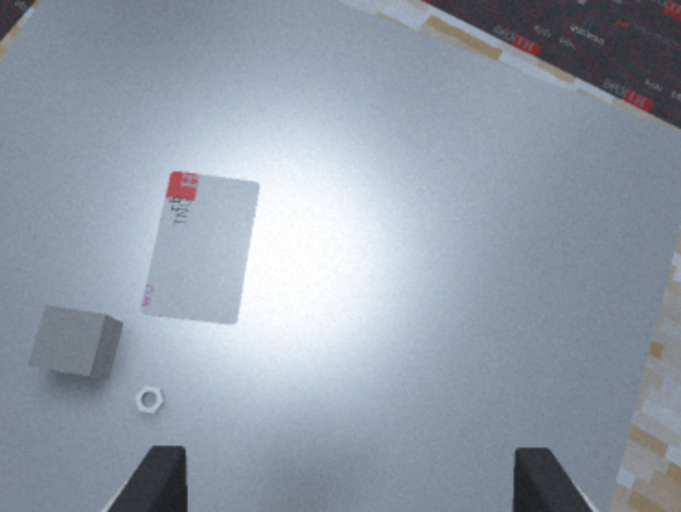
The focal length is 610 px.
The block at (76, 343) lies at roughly 30.5 centimetres from the camera.
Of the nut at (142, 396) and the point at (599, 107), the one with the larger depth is the point at (599, 107).
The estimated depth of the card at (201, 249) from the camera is 35.1 centimetres.
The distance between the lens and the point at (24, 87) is 37.1 centimetres.
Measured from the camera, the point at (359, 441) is 33.0 centimetres away.
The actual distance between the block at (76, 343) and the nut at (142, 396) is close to 4.5 centimetres.
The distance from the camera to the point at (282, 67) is 38.3 centimetres.
